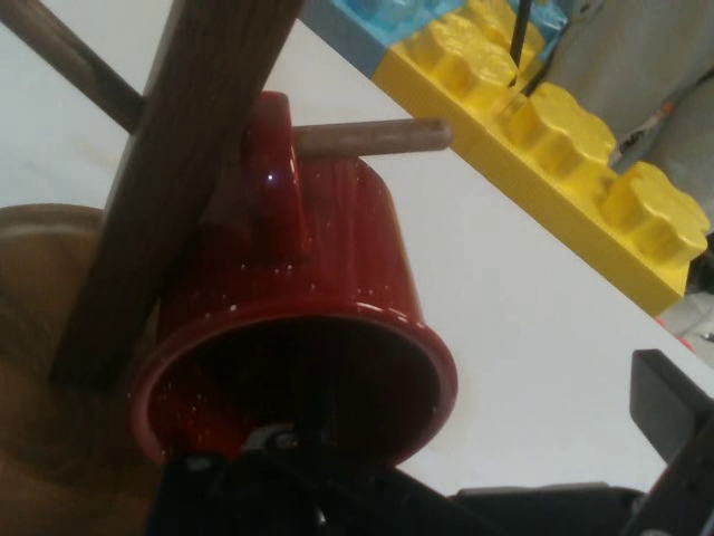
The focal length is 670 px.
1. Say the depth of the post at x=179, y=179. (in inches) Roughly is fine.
7 in or so.
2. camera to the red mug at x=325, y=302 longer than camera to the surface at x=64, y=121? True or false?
False
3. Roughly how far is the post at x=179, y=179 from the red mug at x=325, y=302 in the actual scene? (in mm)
About 52 mm apart.
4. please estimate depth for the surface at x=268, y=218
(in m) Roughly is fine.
Somewhere near 0.18 m.
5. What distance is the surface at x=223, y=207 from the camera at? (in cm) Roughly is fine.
Roughly 20 cm from the viewpoint.
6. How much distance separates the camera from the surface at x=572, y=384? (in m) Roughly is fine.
0.43 m, roughly.
